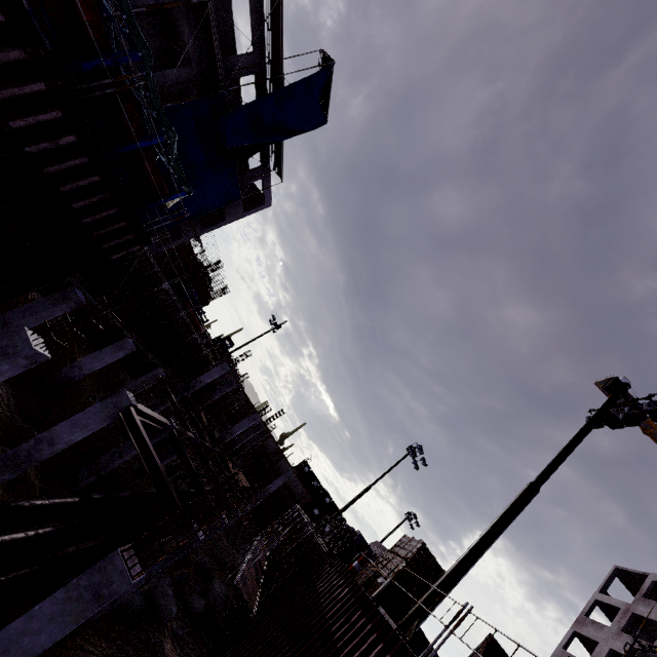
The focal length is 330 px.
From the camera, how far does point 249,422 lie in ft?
84.8

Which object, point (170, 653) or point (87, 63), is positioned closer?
point (87, 63)

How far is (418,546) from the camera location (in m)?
12.0

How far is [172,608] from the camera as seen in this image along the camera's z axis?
1237 cm

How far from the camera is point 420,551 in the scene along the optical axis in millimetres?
11797

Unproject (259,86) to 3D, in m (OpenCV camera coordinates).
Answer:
(-4.60, -16.05, 21.81)

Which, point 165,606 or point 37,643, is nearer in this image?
point 37,643

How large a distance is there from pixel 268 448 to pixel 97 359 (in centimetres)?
4268

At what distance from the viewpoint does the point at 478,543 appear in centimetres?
912

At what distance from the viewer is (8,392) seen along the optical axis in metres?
14.1

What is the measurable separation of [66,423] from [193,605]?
10567 mm

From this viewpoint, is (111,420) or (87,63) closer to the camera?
(87,63)

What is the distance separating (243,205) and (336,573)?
95.3 ft

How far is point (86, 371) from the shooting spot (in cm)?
1661

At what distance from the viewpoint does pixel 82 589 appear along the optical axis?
5309 mm

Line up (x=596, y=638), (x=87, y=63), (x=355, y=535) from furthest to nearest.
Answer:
(x=596, y=638), (x=355, y=535), (x=87, y=63)

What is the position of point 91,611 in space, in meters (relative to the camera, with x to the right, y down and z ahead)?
(-3.75, 4.49, 5.21)

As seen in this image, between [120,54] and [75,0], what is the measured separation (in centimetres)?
94

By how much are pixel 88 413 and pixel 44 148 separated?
8.11m

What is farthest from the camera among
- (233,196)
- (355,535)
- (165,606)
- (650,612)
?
(650,612)

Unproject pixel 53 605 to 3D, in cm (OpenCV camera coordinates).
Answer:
(-434, 437, 519)

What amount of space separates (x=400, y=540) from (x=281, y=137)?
25195 millimetres

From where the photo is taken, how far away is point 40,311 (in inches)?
484
